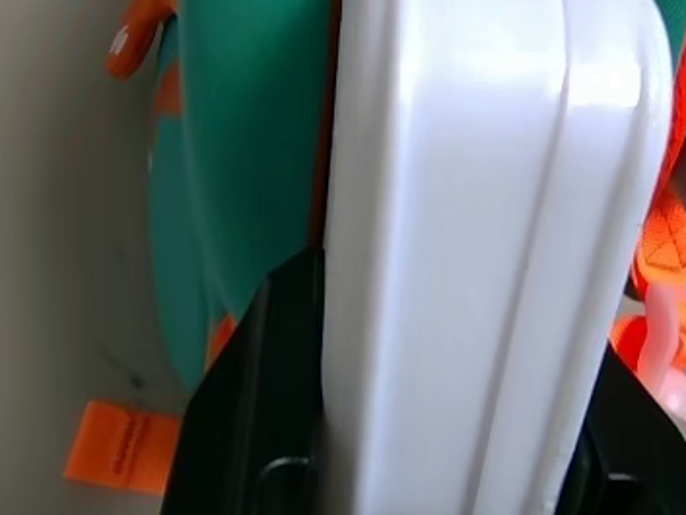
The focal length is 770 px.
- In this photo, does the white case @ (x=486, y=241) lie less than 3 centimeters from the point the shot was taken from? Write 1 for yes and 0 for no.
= 0
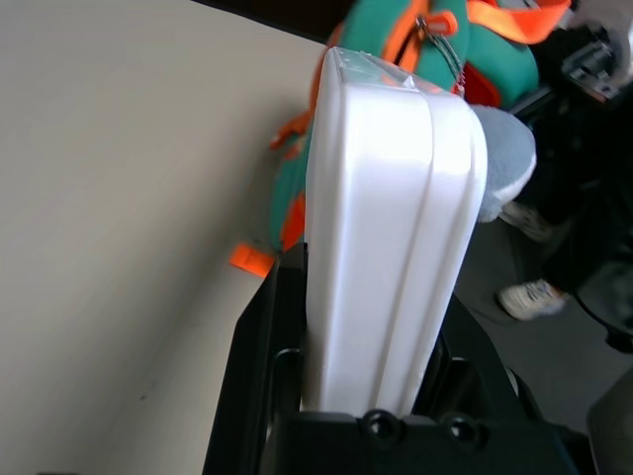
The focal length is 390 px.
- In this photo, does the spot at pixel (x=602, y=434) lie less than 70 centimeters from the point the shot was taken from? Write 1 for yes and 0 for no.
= 1
